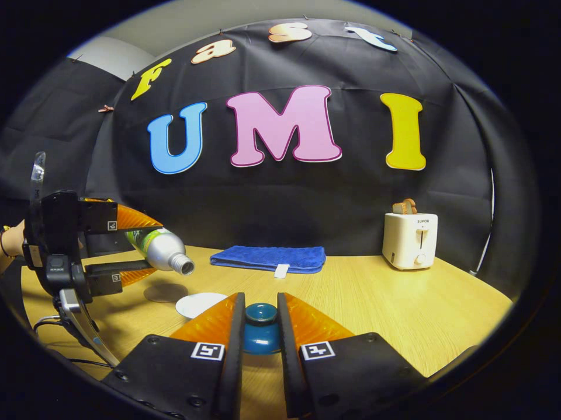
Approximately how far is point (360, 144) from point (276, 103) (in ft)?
0.993

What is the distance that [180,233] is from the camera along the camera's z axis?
2.371 ft

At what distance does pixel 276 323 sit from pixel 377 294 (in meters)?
0.298

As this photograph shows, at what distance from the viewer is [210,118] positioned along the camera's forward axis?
584 mm

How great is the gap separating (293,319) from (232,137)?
0.630 meters

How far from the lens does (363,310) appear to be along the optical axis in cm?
25.3

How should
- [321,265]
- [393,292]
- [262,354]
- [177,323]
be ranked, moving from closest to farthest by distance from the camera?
[262,354] < [177,323] < [393,292] < [321,265]

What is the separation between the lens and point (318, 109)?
495 millimetres

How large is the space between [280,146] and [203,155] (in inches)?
11.45

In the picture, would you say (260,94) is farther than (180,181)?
No

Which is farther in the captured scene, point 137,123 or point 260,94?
point 137,123

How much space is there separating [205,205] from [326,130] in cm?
51.8

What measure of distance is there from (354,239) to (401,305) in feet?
1.159

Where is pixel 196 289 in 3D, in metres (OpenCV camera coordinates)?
(-0.181, 0.200, 0.346)

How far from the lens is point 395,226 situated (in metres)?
0.442

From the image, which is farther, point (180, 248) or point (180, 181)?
point (180, 181)

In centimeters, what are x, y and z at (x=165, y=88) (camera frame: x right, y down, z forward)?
(-53.0, -68.4, 58.5)

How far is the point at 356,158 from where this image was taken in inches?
20.16

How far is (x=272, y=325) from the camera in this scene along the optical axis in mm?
103

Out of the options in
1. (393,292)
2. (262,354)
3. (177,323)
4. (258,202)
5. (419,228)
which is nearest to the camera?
(262,354)

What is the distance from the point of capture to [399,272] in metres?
0.390

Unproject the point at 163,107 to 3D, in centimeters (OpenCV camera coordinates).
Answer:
(-51.3, -54.8, 60.7)

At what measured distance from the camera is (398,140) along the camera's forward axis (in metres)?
0.450
